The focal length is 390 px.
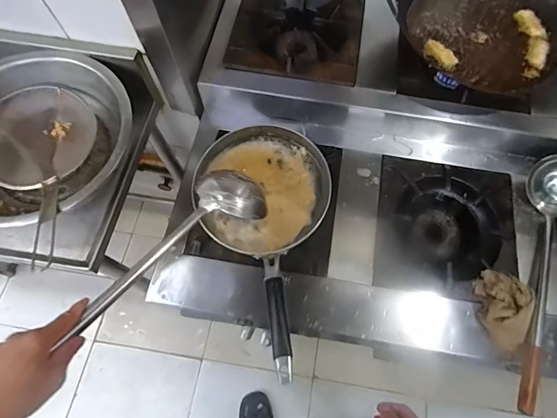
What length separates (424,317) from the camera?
0.80 meters

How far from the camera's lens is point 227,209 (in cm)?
69.4

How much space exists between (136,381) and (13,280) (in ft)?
1.91

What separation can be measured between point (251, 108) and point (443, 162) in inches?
18.97

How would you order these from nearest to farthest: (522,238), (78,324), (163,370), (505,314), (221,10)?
1. (78,324)
2. (505,314)
3. (522,238)
4. (221,10)
5. (163,370)

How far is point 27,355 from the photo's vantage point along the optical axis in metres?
0.49

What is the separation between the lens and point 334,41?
85.3 centimetres

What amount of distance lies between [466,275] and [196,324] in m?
0.97

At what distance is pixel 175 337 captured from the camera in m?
1.48

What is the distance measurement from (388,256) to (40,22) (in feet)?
3.50

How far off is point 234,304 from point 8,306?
100.9 cm

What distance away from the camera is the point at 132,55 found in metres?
0.76

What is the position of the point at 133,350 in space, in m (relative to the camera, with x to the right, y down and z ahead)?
(-0.481, 0.466, 1.435)

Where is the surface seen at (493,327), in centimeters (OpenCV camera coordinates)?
(44.2, 23.8, 81.2)

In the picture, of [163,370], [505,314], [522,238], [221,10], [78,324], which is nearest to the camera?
[78,324]

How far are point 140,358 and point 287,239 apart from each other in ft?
2.88

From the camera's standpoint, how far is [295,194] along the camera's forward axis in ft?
2.78

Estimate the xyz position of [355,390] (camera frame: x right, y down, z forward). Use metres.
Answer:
(0.264, 0.594, 1.383)

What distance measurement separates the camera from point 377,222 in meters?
0.87

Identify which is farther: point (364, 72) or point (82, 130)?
point (364, 72)

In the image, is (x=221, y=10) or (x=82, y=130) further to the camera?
(x=221, y=10)

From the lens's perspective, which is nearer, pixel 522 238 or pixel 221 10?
pixel 522 238

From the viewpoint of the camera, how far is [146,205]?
1.65 m
